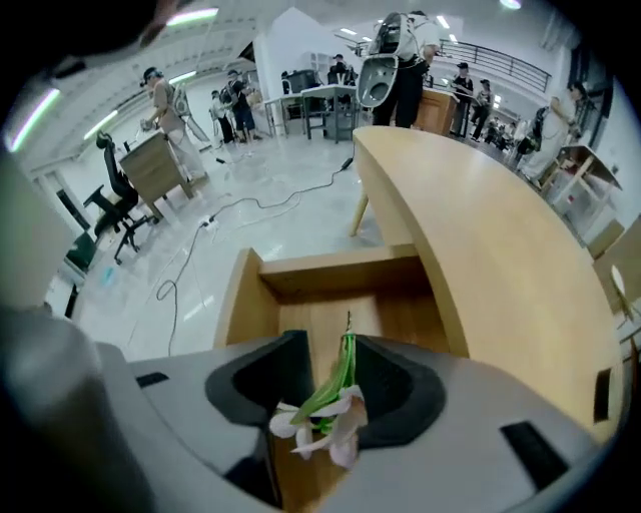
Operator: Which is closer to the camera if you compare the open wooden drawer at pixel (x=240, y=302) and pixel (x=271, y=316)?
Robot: The open wooden drawer at pixel (x=240, y=302)
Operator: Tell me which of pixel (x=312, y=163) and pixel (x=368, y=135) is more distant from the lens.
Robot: Pixel (x=312, y=163)
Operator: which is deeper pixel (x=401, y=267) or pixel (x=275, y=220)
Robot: Pixel (x=275, y=220)
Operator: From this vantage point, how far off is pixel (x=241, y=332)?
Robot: 11.8 cm
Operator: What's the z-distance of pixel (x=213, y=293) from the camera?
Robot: 58.2 cm
